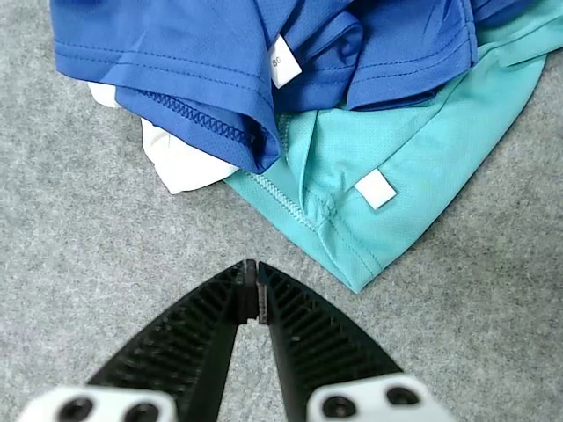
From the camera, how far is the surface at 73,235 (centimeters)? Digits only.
25.3
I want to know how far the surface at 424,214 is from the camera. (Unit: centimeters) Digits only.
19.6
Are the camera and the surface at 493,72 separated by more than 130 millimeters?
Yes
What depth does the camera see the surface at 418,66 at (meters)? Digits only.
0.181
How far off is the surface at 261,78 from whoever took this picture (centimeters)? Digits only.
16.1
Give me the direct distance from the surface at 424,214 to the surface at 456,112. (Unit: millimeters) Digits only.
50
